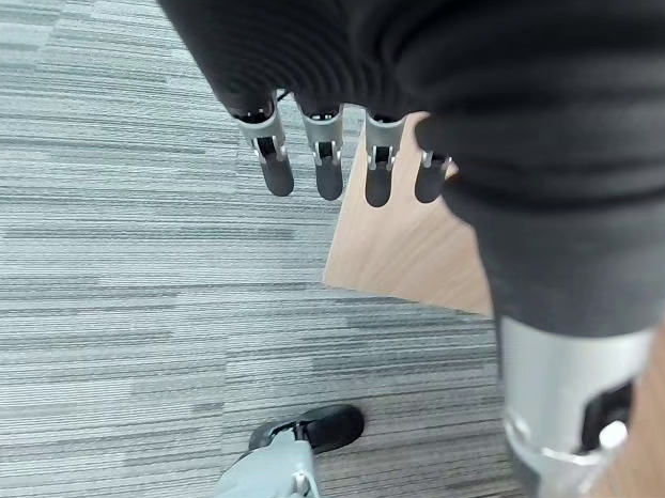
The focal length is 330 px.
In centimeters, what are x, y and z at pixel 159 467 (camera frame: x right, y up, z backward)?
(-26.2, -33.2, -50.0)

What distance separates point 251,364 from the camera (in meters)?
0.583

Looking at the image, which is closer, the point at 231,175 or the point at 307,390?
the point at 307,390

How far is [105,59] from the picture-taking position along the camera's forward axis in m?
0.872

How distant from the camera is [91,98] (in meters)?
0.806

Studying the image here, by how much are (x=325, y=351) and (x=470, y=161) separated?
0.588 m

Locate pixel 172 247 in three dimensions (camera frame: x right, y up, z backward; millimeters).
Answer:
(-312, 2, -666)

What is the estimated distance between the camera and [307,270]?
683 mm

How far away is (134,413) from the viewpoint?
1.731 ft

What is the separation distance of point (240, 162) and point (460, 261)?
21.40 inches

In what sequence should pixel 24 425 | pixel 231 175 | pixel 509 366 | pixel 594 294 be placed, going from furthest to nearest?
1. pixel 231 175
2. pixel 24 425
3. pixel 509 366
4. pixel 594 294

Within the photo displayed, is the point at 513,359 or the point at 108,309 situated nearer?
the point at 513,359

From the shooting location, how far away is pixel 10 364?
534 mm

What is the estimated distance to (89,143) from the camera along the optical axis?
0.748m

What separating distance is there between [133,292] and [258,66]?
2.126 ft

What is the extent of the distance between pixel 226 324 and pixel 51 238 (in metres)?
0.363

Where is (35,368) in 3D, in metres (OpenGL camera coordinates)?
(-0.473, -0.191, -0.537)

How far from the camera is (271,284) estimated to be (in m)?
0.658

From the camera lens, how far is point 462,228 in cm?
40.6

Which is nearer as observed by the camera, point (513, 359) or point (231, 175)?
point (513, 359)

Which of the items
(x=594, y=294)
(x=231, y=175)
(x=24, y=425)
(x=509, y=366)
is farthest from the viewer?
(x=231, y=175)

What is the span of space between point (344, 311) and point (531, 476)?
565 millimetres

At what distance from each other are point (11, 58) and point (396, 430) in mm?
1195
